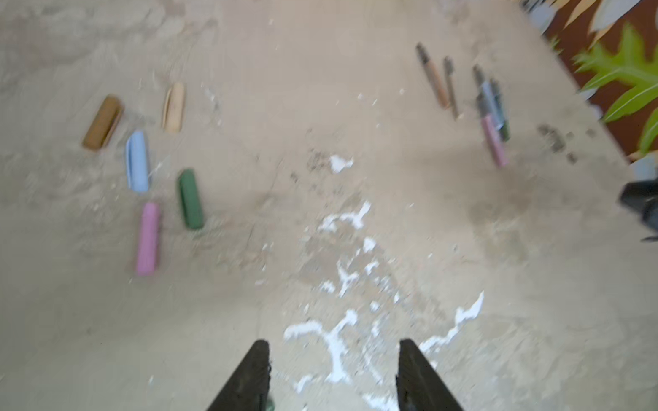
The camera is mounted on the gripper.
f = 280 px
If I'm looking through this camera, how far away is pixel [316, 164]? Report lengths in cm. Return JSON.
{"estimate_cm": 33.4}

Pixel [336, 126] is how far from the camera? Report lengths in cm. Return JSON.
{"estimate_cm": 36.1}

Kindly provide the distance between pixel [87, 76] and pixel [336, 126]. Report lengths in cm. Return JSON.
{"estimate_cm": 27.5}

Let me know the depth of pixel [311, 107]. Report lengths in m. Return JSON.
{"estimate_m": 0.363}

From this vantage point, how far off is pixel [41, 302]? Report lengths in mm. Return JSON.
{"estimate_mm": 228}

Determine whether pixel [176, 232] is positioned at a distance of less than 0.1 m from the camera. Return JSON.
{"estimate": false}

